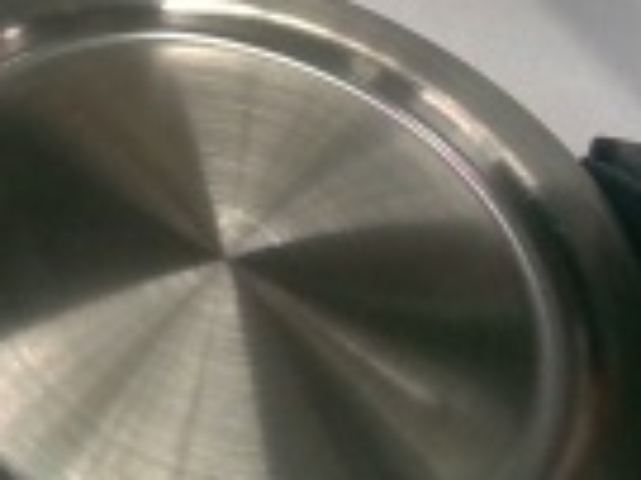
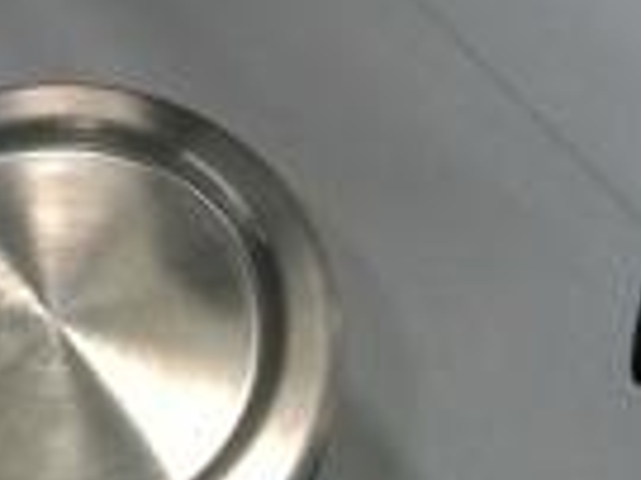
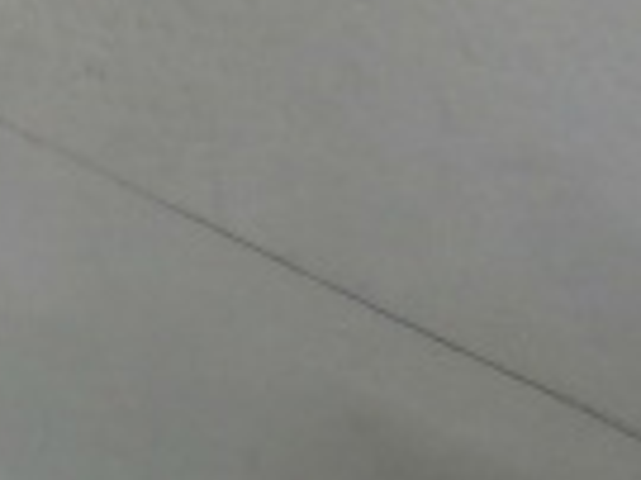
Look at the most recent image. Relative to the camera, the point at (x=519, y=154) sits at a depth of 0.162 metres.
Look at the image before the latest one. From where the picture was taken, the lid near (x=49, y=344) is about 0.125 metres away.
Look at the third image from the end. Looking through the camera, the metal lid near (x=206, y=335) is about 0.074 metres away.
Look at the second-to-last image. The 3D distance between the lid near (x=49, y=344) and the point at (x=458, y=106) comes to 0.082 metres.
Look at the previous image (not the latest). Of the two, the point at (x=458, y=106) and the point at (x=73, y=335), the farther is the point at (x=458, y=106).
